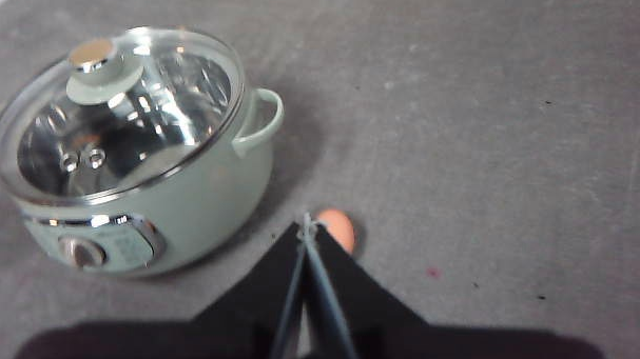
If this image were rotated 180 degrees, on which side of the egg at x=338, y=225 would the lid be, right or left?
right
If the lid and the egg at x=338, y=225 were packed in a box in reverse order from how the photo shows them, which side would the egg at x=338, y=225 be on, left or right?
left
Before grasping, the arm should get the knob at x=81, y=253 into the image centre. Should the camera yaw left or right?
left
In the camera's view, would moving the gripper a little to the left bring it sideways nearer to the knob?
yes
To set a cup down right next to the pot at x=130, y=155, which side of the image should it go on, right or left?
left
